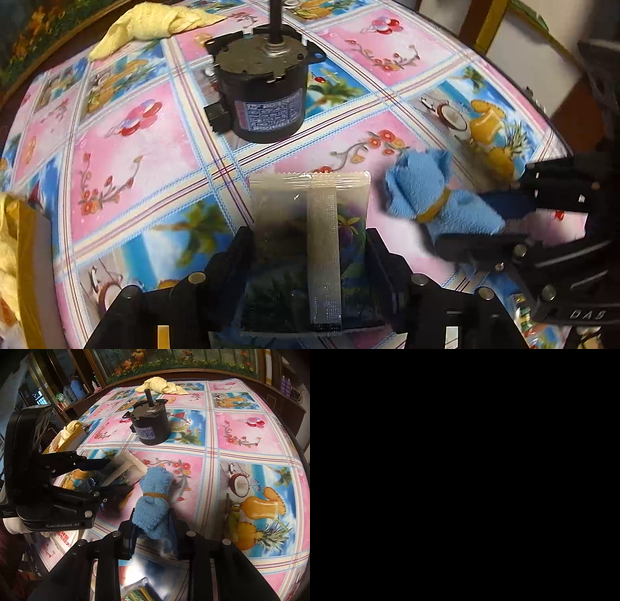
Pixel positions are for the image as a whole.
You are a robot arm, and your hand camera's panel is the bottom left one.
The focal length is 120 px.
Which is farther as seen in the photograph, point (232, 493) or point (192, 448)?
point (192, 448)

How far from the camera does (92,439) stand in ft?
0.870

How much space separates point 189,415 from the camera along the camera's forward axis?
217 millimetres

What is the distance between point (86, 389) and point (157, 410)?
1753 millimetres

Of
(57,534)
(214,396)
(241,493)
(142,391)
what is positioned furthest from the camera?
(142,391)

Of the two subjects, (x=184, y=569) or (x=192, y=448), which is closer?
(x=184, y=569)

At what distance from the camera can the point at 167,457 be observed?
0.171m

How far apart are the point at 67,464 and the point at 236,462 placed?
0.235 m

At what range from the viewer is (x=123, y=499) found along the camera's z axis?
0.153 m

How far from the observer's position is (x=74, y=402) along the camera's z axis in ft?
3.892

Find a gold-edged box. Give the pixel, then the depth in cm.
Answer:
(68, 438), 23.6 cm

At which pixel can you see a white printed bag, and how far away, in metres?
(64,543), 0.126 metres

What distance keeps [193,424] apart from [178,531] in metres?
0.195

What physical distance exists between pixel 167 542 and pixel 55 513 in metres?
0.112

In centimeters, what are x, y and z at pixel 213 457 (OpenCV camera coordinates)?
(8.5, -3.2, 15.1)

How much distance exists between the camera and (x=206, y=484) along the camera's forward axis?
0.441 ft

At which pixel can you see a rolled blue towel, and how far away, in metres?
[152,511], 0.097 metres

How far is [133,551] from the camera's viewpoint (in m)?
0.069

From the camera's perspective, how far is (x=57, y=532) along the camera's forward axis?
5.38 inches

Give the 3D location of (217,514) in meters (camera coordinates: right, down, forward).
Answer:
(0.070, 0.037, 0.113)
